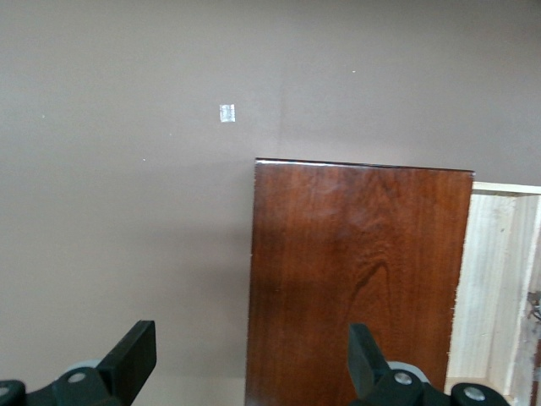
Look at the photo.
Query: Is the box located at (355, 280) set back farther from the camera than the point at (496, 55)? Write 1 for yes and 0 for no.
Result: 0
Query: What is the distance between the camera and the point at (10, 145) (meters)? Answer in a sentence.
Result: The depth of the point at (10, 145) is 0.567 m.
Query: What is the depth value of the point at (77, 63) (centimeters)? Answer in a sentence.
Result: From the viewpoint of this photo, the point at (77, 63) is 55.0 cm away.
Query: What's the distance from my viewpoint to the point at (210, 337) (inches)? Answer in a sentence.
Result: The camera is separated from the point at (210, 337) by 24.5 in.
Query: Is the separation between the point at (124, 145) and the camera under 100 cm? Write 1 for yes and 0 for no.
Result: 1
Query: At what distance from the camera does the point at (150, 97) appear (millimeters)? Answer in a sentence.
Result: Along the camera's viewing axis, the point at (150, 97) is 561 mm out.
